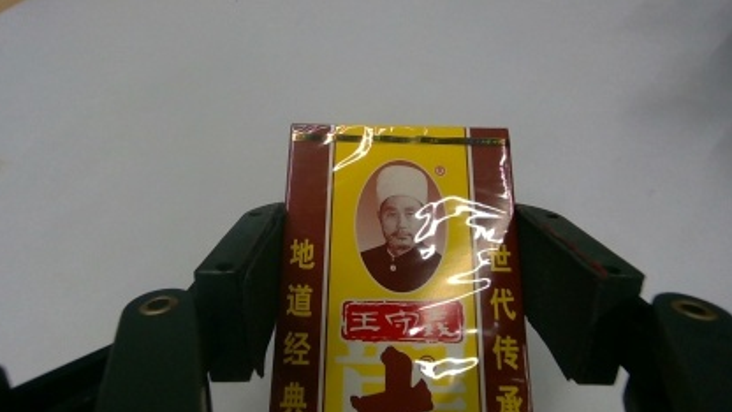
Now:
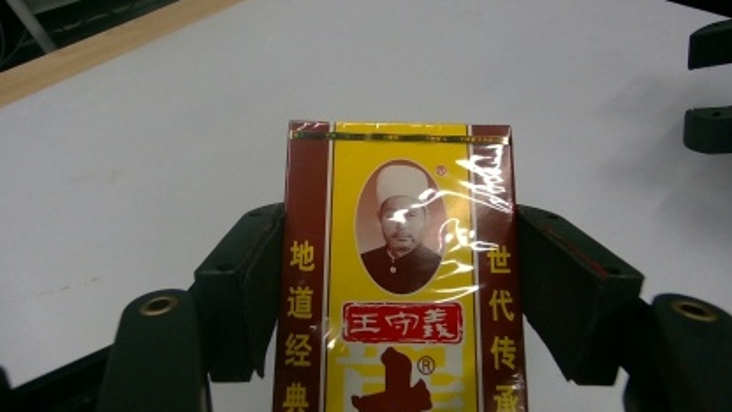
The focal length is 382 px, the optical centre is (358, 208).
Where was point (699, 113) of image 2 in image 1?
moved
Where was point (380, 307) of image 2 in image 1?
moved
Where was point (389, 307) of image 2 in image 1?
moved
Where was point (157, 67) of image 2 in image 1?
[58, 22]
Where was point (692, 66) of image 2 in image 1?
out of view
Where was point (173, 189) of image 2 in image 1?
[74, 179]
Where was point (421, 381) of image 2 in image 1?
moved
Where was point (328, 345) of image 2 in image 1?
moved
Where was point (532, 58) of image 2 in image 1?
out of view
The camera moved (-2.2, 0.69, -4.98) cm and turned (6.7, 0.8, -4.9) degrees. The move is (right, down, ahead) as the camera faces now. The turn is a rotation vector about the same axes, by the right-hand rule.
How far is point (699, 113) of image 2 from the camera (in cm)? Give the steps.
Match in image 1: it moved, so can't triangulate
Depth ≈ 17.5 cm
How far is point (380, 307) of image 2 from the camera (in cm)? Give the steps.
Match in image 1: it moved, so can't triangulate
Depth ≈ 8.0 cm
